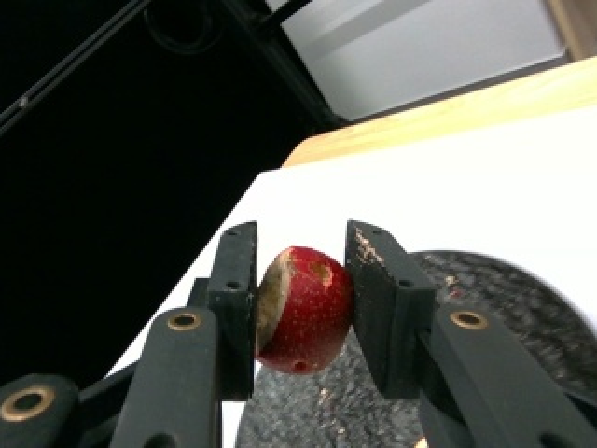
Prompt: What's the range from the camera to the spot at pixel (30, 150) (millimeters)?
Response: Approximately 1000 mm

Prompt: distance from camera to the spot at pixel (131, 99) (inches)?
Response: Approximately 45.5 in

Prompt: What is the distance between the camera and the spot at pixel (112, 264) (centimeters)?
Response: Approximately 113.5 cm

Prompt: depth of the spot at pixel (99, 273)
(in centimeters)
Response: Approximately 111.2 cm

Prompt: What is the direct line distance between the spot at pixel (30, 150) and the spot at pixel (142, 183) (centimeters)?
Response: Approximately 30.0 cm

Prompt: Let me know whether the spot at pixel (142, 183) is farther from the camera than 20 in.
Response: Yes

